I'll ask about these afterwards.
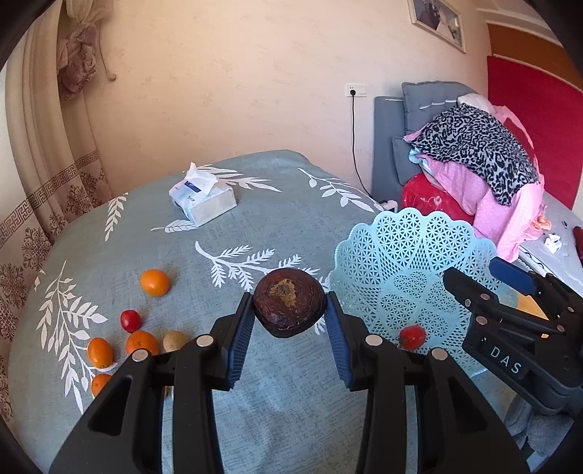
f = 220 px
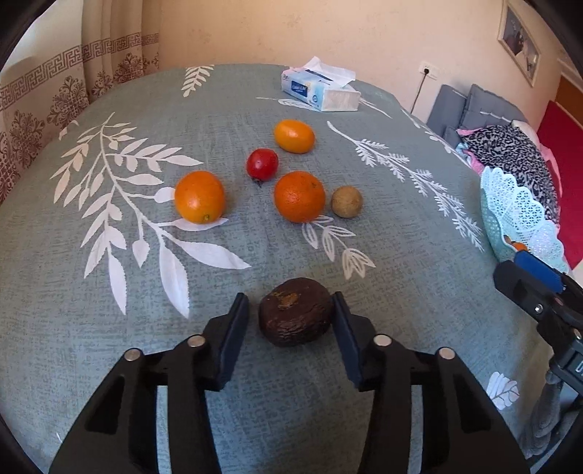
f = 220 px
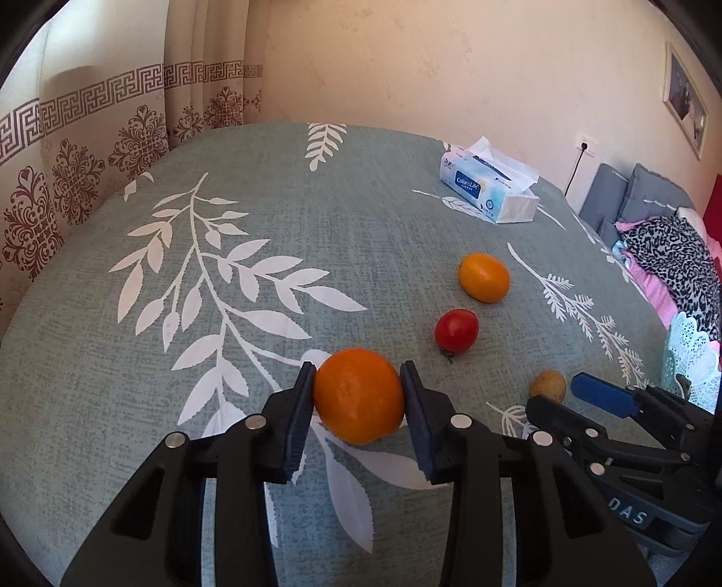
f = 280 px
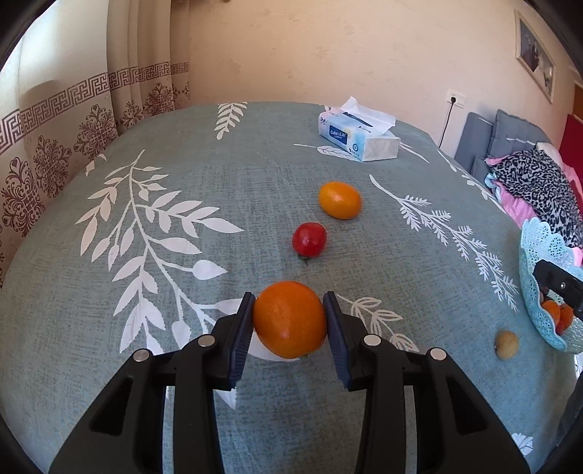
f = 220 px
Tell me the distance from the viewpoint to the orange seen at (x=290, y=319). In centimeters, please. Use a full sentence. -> As far as I can tell, the orange seen at (x=290, y=319) is 9.9 centimeters from the camera.
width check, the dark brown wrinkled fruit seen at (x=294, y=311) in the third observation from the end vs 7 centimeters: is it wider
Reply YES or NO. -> NO
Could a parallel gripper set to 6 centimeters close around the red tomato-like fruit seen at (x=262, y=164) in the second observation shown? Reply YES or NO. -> YES
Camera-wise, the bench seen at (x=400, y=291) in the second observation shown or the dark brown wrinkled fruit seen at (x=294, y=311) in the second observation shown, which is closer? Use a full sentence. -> Measured from the camera, the closer of the bench seen at (x=400, y=291) in the second observation shown and the dark brown wrinkled fruit seen at (x=294, y=311) in the second observation shown is the dark brown wrinkled fruit.
